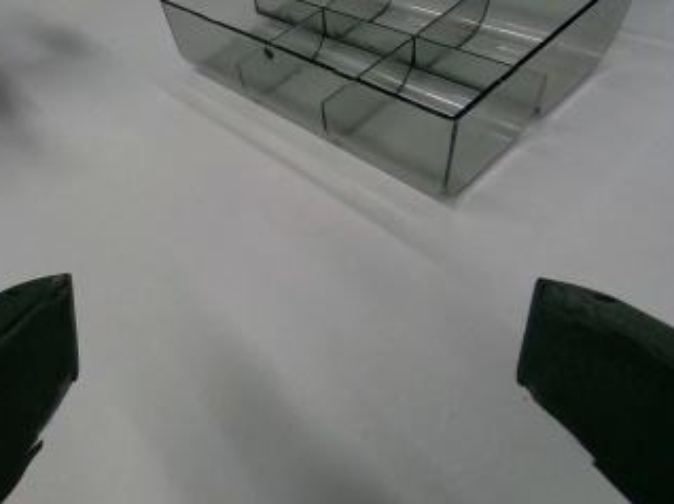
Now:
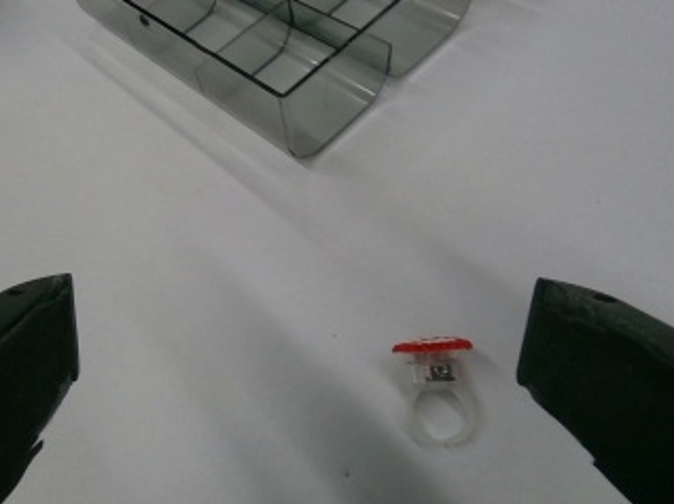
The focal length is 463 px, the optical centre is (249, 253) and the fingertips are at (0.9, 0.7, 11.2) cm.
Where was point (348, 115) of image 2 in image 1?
[495, 151]
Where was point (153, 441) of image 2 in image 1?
out of view
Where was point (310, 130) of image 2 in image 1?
[463, 162]
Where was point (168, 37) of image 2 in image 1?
[294, 66]
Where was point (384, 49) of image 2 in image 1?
[538, 82]
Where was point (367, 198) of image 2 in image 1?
[531, 239]
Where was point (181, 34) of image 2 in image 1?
[313, 62]
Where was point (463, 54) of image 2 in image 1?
[607, 93]
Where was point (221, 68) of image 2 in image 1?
[365, 93]
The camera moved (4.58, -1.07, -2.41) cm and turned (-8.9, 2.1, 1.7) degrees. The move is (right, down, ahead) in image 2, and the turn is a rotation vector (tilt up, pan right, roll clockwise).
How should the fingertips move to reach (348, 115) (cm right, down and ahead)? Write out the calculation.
Match in image 1: (495, 151)
Lens distortion: small
Corrected for the turn = (495, 151) rotated by (8.9, -2.1, -1.7) degrees = (481, 68)
Shift in x = 481 - 348 = 133 px
Pixels from centre = 481 - 249 = 232 px
Depth = (focal length × move right - pixels from centre × move ahead) / shift = (463 × 4.58 - 232 × (-2.41)) / 133 = (2120.54 - (-559.12)) / 133 = 2679.66 / 133 = 20.1 cm
Right of the camera = (x - centre x) × depth / focal length = (348 - 249) × 20.1 / 463 = 4.3 cm
Down from the camera = (y - centre y) × depth / focal length = (115 - 253) × 20.1 / 463 = -6.0 cm
From the fingertips = (right, down, depth) - fingertips = (4.3, -6.0, 20.1) - (0.9, 0.7, 11.2) = (3.4, -6.7, 8.9) cm
Between the fingers? no
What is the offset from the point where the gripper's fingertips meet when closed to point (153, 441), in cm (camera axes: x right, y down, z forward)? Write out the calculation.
Match in image 1: out of view, so can't triangulate
Depth by eye ≈ 16.1 cm
Right of the camera = (x - centre x) × depth / focal length = (153 - 249) × 16.1 / 463 = -3.3 cm
Down from the camera = (y - centre y) × depth / focal length = (441 - 253) × 16.1 / 463 = 6.5 cm
From the fingertips = (right, down, depth) - fingertips = (-3.3, 6.5, 16.1) - (0.9, 0.7, 11.2) = (-4.2, 5.8, 4.9) cm
Between the fingers? no
